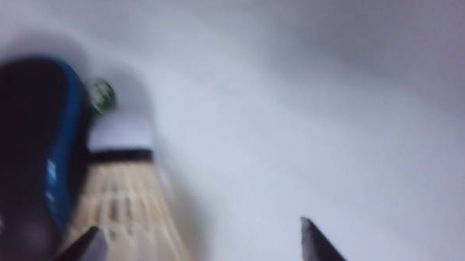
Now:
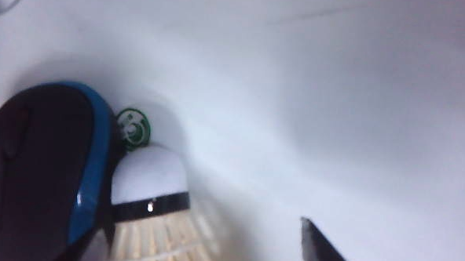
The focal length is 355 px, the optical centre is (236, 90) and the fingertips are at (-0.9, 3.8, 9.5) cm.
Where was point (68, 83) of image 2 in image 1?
[44, 58]
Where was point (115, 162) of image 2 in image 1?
[89, 119]
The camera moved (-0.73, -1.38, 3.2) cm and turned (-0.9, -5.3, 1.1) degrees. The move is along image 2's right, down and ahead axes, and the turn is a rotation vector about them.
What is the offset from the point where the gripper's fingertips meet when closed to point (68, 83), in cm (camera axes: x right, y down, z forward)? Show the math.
In image 1: (44, 58)
Lens distortion: small
Without the rotation = (44, 58) rotated by (0.9, 5.3, -1.1) degrees = (84, 57)
Parallax in y = 57 − 83 = -26 px
Pixels from centre = 57 − 90 = -33 px
Depth = (focal length × move down − pixels from centre × move ahead) / parallax = (355 × (-1.38) − (-33) × 3.2) / (-26) = (-489.9 − (-105.6)) / (-26) = -384.3 / (-26) = 14.8 cm
Right of the camera = (x − centre x) × depth / focal length = (68 − 236) × 14.8 / 355 = -7.0 cm
Down from the camera = (y − centre y) × depth / focal length = (83 − 90) × 14.8 / 355 = -0.3 cm
Offset = (right, down, depth) − fingertips = (-7.0, -0.3, 14.8) − (-0.9, 3.8, 9.5) = (-6.1, -4.1, 5.3) cm
Would the fingertips close on that exact spot? no
